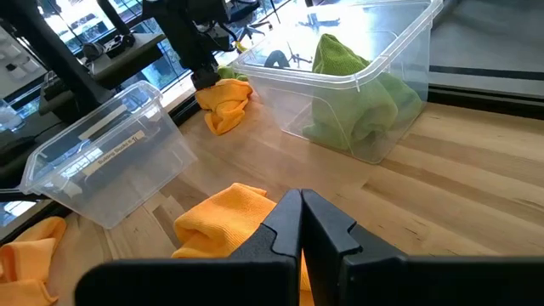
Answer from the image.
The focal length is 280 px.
Find the depth of the spot at column 410, row 240. In cm, please. Use a full sentence.
Answer: The spot at column 410, row 240 lies at roughly 28.7cm from the camera.
Find the depth of the spot at column 101, row 119. In cm, please. Use a full sentence.
Answer: The spot at column 101, row 119 lies at roughly 56.9cm from the camera.
Find the depth of the spot at column 425, row 82. In cm, please. Use a full sentence.
Answer: The spot at column 425, row 82 lies at roughly 38.6cm from the camera.
Find the depth of the spot at column 210, row 254. In cm, please. Use a full sentence.
Answer: The spot at column 210, row 254 lies at roughly 32.6cm from the camera.
Find the depth of the spot at column 26, row 73. In cm, please. Use a full sentence.
Answer: The spot at column 26, row 73 lies at roughly 257.8cm from the camera.
Find the depth of the spot at column 8, row 117. In cm, please. Use a full sentence.
Answer: The spot at column 8, row 117 lies at roughly 112.1cm from the camera.
What's the range from the camera to the spot at column 439, row 195 in cm? Use a full sentence.
Answer: From the viewpoint of this photo, the spot at column 439, row 195 is 30.9cm away.
